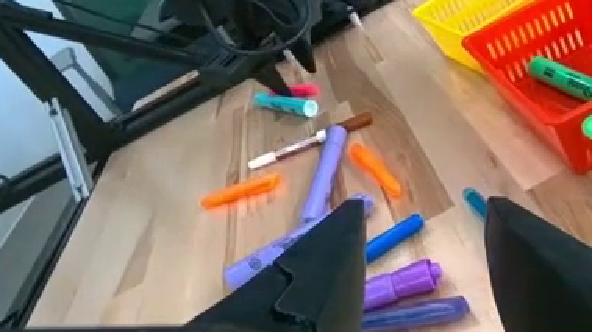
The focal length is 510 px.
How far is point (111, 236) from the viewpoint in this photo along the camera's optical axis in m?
0.585

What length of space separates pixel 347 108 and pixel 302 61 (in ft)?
0.407

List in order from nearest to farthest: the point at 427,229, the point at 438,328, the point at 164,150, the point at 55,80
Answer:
the point at 438,328 < the point at 427,229 < the point at 164,150 < the point at 55,80

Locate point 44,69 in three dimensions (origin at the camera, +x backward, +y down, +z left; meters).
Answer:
(-0.741, -0.134, 0.336)

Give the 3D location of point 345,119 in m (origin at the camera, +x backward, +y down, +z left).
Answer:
(-0.495, -0.047, -0.051)

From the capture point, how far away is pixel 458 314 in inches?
10.53

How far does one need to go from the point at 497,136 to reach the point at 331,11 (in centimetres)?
42.0

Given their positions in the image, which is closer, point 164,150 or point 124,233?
point 124,233

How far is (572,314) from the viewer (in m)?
0.063

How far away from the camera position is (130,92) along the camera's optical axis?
2.477 metres

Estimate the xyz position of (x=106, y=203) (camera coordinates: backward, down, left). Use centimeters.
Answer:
(-66.3, 4.4, 22.5)

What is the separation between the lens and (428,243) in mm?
324

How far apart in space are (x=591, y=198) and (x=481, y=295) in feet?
0.291

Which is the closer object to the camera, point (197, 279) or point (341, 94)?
point (197, 279)

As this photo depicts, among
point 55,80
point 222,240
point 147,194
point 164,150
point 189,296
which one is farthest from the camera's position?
point 55,80

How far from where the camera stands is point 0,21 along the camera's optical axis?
0.701 m

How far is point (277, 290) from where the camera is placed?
68 mm

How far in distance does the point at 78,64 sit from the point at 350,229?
2.633m

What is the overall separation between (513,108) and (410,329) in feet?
0.653

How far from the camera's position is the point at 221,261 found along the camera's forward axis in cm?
43.8

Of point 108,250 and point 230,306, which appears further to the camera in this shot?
point 108,250

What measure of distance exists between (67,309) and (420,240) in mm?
350

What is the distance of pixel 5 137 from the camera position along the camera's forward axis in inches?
109.33
